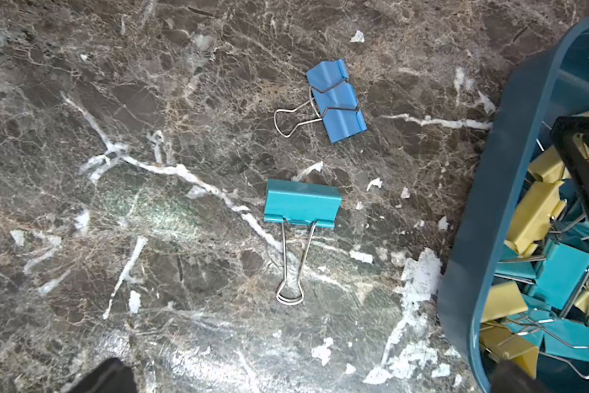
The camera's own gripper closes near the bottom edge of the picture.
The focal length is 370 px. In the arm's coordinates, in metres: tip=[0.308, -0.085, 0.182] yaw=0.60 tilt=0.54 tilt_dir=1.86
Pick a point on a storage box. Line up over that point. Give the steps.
Storage box: pixel (467, 239)
Spot straight below the gripper: (263, 257)
Offset right in the picture ~ 0.135 m
Offset up in the picture ~ 0.012 m
Picture right, in the arm's axes = (cos(yaw), sin(yaw)) = (cos(0.60), sin(0.60)) = (0.825, 0.565)
Picture up, in the arm's axes = (-sin(yaw), cos(yaw)) = (-0.565, 0.825)
Move = offset right * picture right + offset up * picture up = 0.135 * (0.825, 0.565) + 0.012 * (-0.565, 0.825) = (0.105, 0.086) m
New position = tip + move = (0.308, -0.085) + (0.105, 0.086) = (0.413, 0.001) m
Distance to move = sqrt(0.105**2 + 0.086**2) = 0.136 m
Lined up before the move (within 0.02 m)? 0.136 >= 0.02, so no
